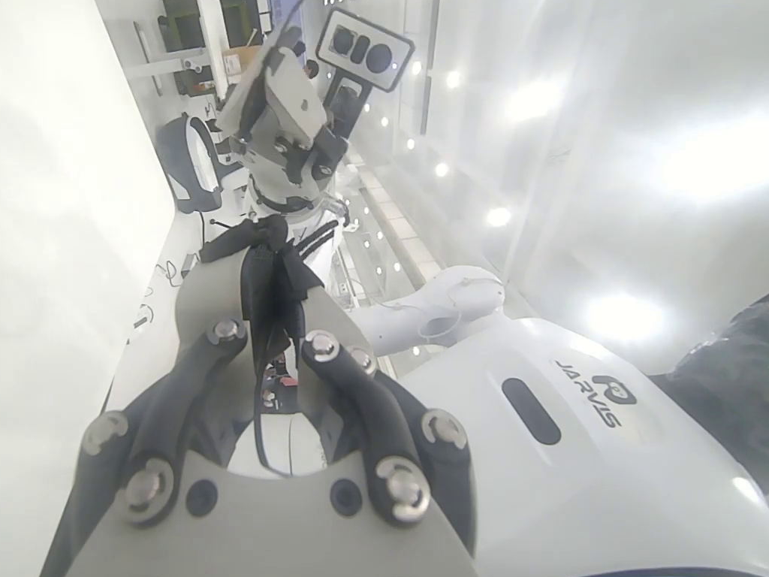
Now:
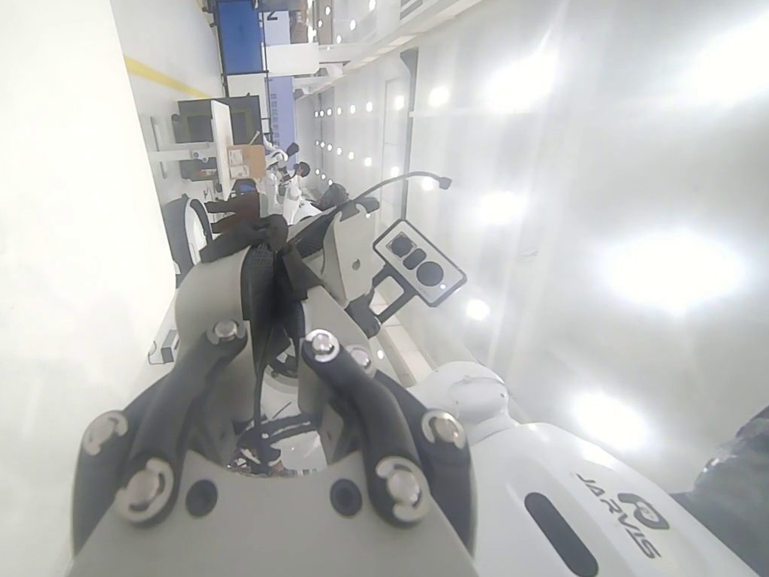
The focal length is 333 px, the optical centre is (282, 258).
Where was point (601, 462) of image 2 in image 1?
[587, 351]
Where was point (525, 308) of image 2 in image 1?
[548, 212]
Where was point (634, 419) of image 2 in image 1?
[647, 315]
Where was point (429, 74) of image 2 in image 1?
out of view
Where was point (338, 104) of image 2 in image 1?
out of view
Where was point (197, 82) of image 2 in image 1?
out of view
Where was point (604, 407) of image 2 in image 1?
[617, 305]
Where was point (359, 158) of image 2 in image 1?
hidden
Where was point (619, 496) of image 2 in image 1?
[594, 378]
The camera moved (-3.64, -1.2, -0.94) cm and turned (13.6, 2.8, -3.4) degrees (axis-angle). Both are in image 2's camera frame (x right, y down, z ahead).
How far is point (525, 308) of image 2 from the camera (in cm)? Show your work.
Same point in image 1: (548, 212)
Lens distortion: small
Without the rotation = (548, 212) rotated by (-13.6, -2.8, 3.4) degrees = (522, 307)
Shift in x = 522 - 525 = -3 px, too small to triangulate
Depth: about 422.8 cm
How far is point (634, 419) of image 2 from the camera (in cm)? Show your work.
Same point in image 1: (647, 315)
Lens distortion: small
Without the rotation = (647, 315) rotated by (-13.6, -2.8, 3.4) degrees = (633, 418)
Shift in x = 633 - 634 = -1 px, too small to triangulate
Depth: about 323.9 cm
